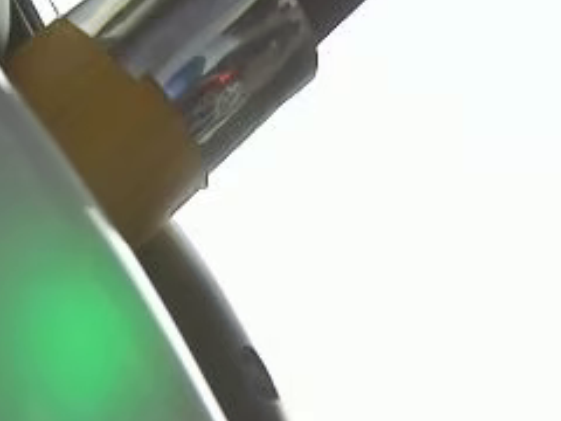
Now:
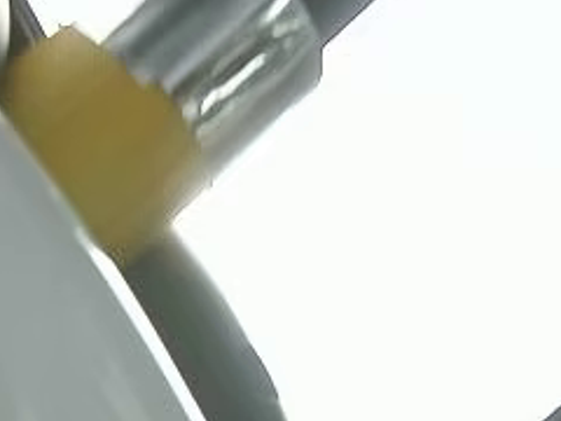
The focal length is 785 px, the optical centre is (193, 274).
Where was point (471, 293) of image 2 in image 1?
out of view
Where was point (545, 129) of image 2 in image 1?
out of view
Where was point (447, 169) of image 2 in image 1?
out of view
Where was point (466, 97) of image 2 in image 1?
out of view
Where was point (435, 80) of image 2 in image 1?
out of view
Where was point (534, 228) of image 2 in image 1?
out of view
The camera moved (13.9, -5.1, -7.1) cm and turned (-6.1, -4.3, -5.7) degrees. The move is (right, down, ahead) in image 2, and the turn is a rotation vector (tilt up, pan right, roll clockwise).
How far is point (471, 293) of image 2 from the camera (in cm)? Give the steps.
Match in image 1: out of view, so can't triangulate
Estimated depth ~ 56.1 cm
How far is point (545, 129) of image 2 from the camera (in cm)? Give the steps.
Match in image 1: out of view, so can't triangulate
Estimated depth ~ 50.7 cm
